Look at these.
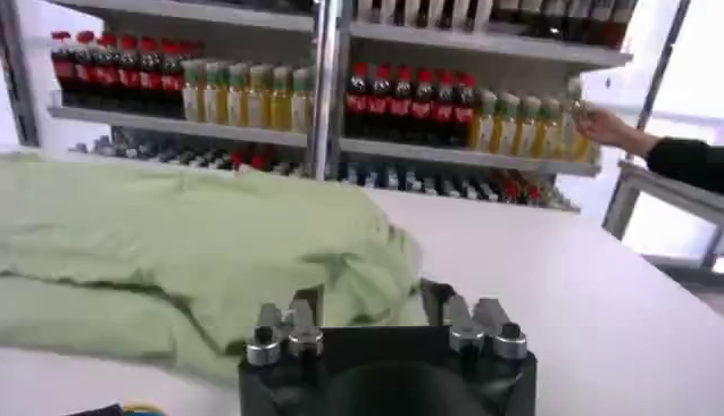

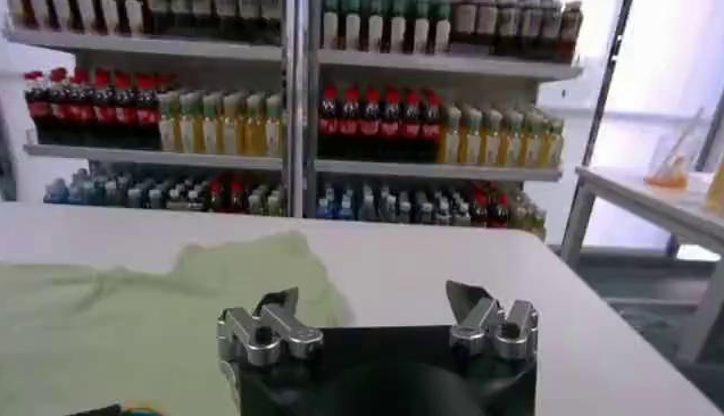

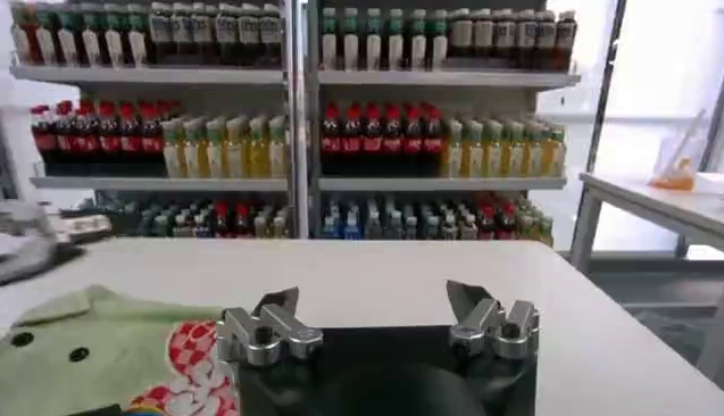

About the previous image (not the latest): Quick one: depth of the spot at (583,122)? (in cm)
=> The depth is 182.6 cm.
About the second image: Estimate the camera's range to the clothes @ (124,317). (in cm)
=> Somewhere near 37.0 cm.
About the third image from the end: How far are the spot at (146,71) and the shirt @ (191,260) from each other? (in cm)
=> It's about 120.2 cm.
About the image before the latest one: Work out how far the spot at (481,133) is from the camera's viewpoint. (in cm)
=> It's roughly 133.1 cm from the lens.
